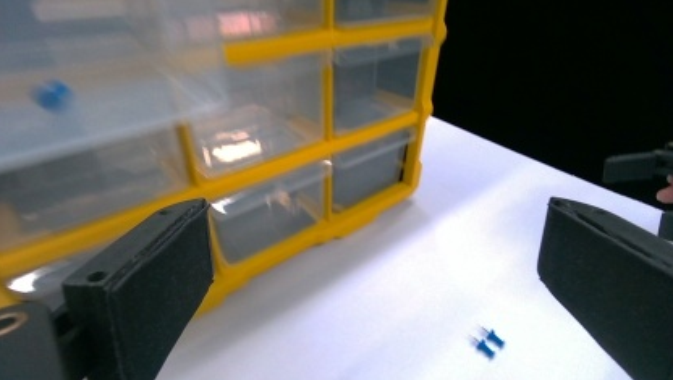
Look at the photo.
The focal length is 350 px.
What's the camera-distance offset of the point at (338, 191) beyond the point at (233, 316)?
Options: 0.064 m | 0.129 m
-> 0.064 m
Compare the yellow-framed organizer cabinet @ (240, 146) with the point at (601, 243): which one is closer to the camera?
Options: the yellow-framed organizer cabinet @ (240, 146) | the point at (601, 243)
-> the point at (601, 243)
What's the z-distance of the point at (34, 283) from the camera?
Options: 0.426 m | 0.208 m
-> 0.208 m
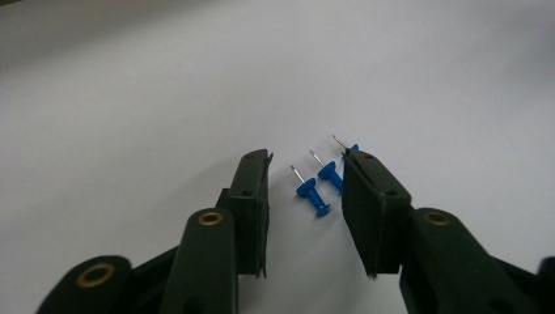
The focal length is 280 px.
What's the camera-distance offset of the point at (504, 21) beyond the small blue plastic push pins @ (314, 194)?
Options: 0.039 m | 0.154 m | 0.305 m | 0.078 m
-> 0.078 m
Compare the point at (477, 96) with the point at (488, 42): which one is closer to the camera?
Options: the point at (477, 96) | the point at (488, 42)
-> the point at (477, 96)
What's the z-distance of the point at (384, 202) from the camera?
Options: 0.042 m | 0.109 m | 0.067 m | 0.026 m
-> 0.067 m
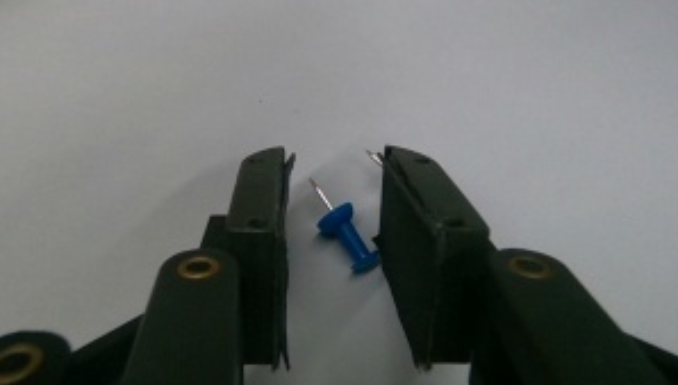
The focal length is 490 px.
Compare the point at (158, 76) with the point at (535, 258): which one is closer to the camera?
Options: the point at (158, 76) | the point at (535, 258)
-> the point at (535, 258)
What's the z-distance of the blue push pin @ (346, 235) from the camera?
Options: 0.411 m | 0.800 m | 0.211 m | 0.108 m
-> 0.108 m
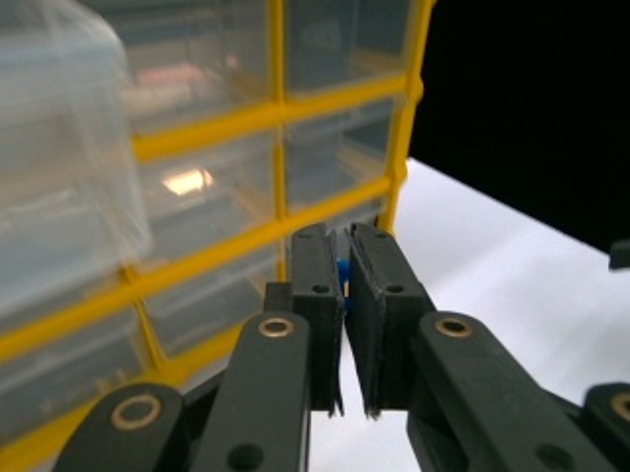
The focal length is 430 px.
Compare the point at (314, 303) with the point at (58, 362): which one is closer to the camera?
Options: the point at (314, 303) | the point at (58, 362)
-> the point at (314, 303)
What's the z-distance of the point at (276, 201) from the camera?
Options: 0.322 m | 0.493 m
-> 0.322 m
